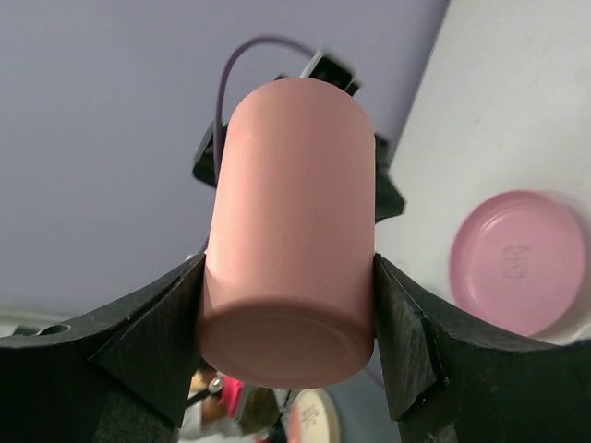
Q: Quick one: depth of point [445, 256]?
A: Approx. 62.6 cm.
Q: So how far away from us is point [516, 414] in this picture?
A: Approx. 5.0 cm.
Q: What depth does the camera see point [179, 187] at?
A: Approx. 75.8 cm.
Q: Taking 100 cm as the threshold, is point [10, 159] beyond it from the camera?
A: No.
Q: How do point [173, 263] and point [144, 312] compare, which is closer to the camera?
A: Point [144, 312].
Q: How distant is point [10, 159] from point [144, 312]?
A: Approx. 76.9 cm.
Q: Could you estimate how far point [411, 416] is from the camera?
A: Approx. 8.9 cm.
